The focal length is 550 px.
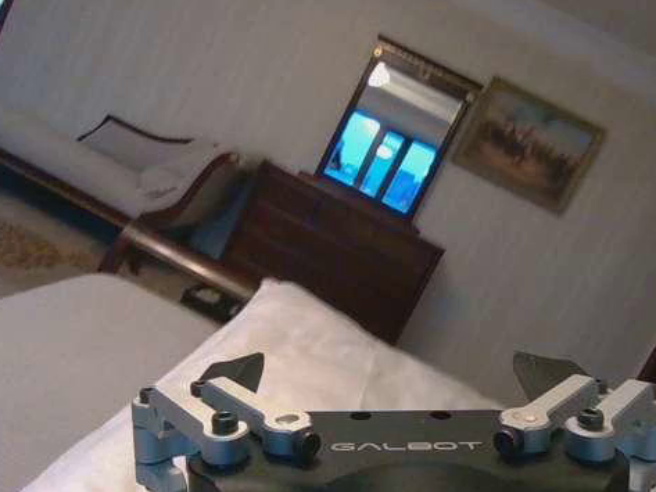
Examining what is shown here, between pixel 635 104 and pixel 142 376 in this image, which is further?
pixel 635 104

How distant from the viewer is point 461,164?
3.45 m

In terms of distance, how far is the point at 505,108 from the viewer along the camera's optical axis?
3.38m

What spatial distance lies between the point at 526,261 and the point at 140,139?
2620 mm

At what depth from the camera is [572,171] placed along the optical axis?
3.38 m

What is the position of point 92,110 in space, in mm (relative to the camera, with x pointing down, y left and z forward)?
(-906, 1565, 3704)

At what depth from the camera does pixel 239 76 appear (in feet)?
11.71

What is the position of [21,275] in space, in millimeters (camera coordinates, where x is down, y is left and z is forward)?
(124, 1309, 2407)

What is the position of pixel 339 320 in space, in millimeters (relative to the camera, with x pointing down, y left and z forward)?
(215, -33, 1577)

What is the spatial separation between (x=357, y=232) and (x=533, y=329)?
1.39m

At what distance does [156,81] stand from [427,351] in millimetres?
2526

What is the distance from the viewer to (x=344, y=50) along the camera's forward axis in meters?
3.47

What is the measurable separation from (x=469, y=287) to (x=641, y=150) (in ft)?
4.55

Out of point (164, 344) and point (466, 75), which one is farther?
point (466, 75)

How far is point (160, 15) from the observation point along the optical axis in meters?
3.59

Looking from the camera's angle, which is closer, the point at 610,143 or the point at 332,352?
the point at 332,352

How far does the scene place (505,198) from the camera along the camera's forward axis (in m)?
3.44

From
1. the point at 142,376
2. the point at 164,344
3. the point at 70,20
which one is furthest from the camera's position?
the point at 70,20

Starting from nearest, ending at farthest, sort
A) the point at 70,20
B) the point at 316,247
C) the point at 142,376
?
the point at 142,376 < the point at 316,247 < the point at 70,20

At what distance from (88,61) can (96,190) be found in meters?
1.18

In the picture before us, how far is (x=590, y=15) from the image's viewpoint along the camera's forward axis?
3099 millimetres

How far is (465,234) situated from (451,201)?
0.768 feet

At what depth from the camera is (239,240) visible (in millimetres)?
3176
